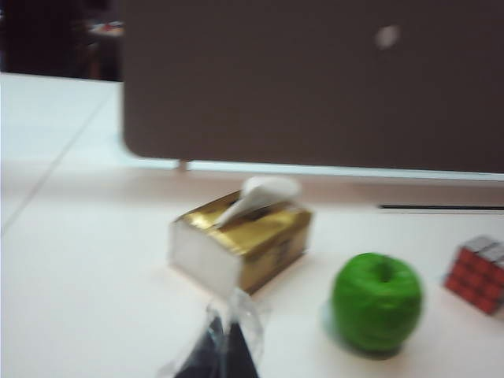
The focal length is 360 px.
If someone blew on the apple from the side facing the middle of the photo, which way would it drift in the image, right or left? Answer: Right
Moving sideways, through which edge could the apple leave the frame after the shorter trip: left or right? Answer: Right
